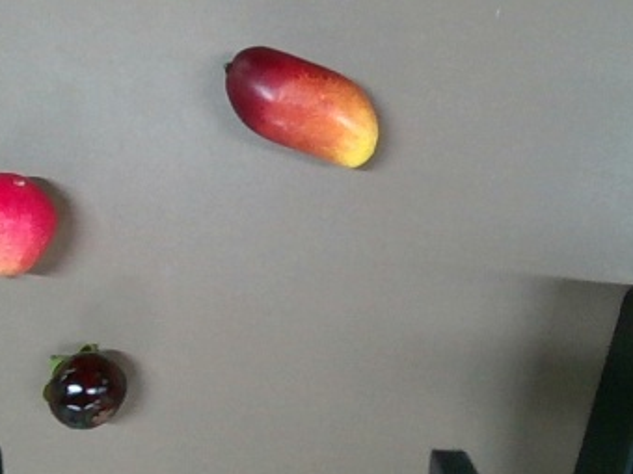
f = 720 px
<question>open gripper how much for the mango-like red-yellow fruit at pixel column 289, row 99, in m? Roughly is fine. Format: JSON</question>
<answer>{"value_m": 0.06}</answer>
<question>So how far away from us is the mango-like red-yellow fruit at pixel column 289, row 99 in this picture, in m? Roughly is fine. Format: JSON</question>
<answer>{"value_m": 0.51}</answer>
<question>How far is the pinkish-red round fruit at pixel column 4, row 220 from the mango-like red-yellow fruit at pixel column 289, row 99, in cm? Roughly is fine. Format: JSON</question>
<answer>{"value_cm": 23}</answer>
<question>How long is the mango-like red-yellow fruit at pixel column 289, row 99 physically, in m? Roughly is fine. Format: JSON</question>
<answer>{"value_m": 0.12}</answer>
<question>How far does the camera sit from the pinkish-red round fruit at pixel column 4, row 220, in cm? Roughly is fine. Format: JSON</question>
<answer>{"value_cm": 53}</answer>
